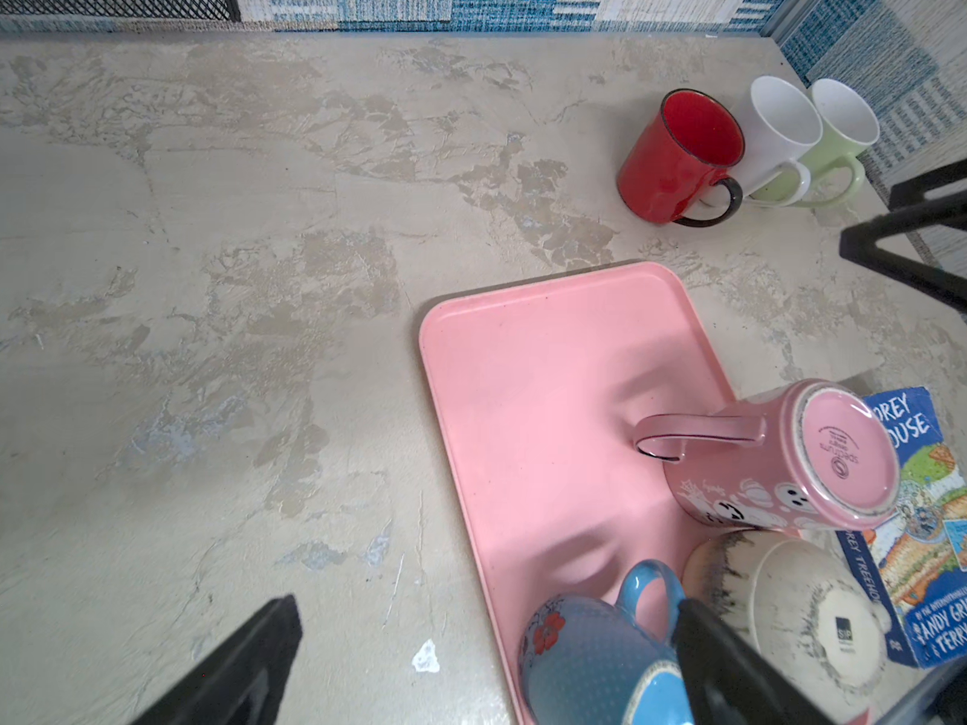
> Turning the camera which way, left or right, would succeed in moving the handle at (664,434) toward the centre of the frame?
Right
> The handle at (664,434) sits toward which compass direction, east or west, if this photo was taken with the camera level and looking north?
East
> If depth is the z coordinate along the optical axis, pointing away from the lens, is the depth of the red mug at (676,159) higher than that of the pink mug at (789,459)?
Yes
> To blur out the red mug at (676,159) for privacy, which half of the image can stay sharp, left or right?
Left
